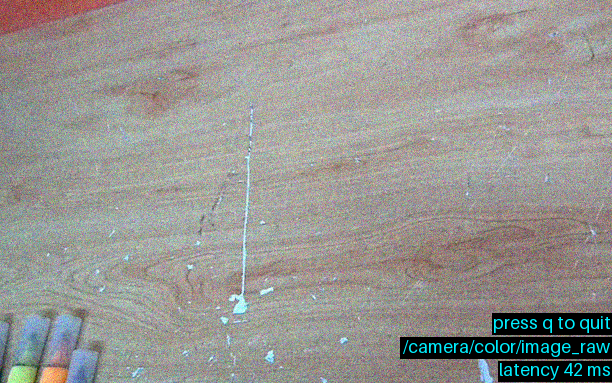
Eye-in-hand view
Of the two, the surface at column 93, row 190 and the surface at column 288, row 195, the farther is the surface at column 93, row 190.
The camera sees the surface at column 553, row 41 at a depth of 312 mm.
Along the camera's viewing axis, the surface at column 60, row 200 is 462 mm out.
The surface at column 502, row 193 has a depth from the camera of 272 mm.
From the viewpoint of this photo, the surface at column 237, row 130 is 408 mm away.
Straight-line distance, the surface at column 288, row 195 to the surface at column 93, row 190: 201 mm.
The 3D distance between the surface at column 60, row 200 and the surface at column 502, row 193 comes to 396 mm.
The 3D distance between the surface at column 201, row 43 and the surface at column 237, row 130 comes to 133 mm.
